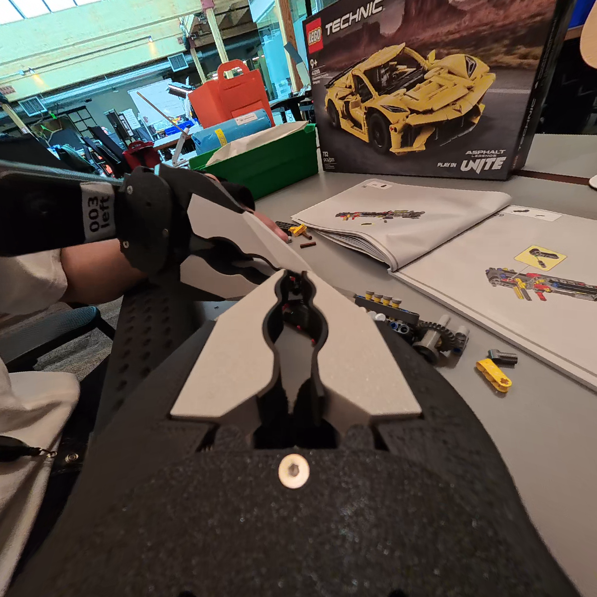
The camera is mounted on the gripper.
> Give the depth of point (x=558, y=204) relative to the camera. In inches, please. Tell me briefly.
About 11.8 inches from the camera.
> what depth is point (x=16, y=9) at
In inches, please. Tell me briefly.
Approximately 159.3 inches.
> distance from point (x=436, y=136) to point (x=151, y=229) (inches)? Tell me briefly.
About 17.6 inches apart.
> From this vantage point, how far off is point (x=386, y=15) (inches)? Answer in a sentence.
That's 14.4 inches.
> Depth estimate for point (x=436, y=136), please. In inches, please. Answer in a sentence.
That's 15.9 inches.
> How far into the scene is point (x=151, y=229), counting from the camera (inches)? Tell me briefly.
Looks like 7.1 inches.
> Distance, point (x=386, y=15) to point (x=582, y=228) (inches)? Answer in a sentence.
I'd say 15.6 inches.
> Please estimate how far point (x=419, y=17) lies from point (x=558, y=204). In inches, please. Tell me briefly.
About 12.2 inches apart.
